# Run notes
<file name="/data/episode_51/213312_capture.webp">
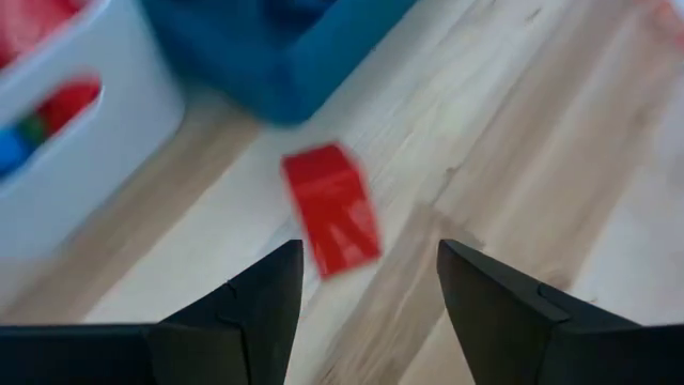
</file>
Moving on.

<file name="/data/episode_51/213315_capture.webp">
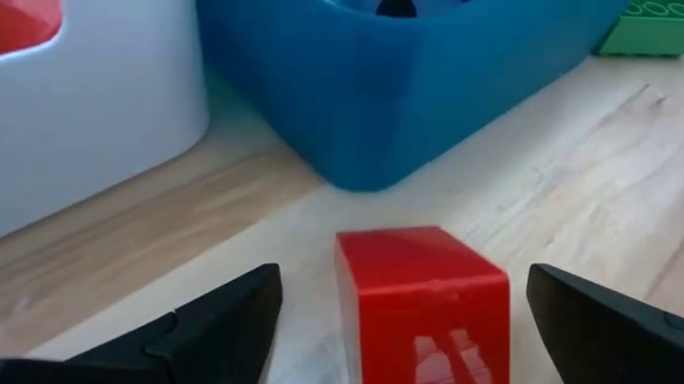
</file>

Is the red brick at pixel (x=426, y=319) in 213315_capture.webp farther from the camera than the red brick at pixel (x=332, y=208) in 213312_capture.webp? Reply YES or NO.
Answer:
NO
